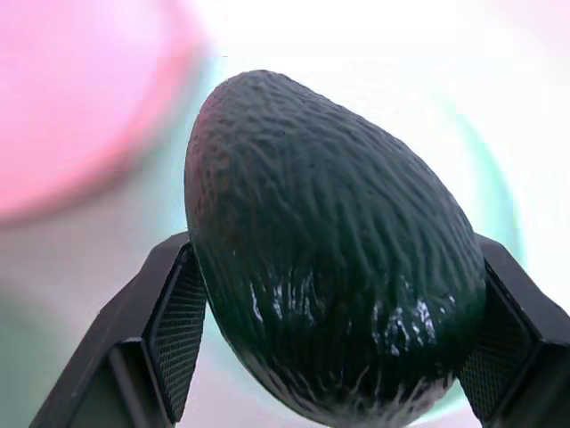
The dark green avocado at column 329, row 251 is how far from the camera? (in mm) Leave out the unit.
55

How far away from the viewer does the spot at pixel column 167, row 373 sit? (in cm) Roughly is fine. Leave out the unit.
6

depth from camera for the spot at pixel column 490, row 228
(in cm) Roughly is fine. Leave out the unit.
18

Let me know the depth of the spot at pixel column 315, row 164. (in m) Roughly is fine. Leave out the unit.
0.06

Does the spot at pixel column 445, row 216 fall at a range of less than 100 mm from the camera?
Yes

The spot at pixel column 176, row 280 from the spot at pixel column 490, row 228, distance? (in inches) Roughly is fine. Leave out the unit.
7

